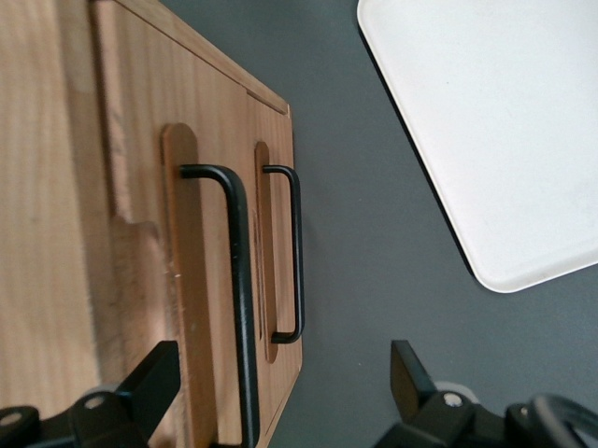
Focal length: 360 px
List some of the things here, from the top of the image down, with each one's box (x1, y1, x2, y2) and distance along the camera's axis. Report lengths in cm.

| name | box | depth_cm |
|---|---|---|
| white tray | [358, 0, 598, 292] | 39.0 |
| wooden cabinet | [0, 0, 302, 446] | 14.4 |

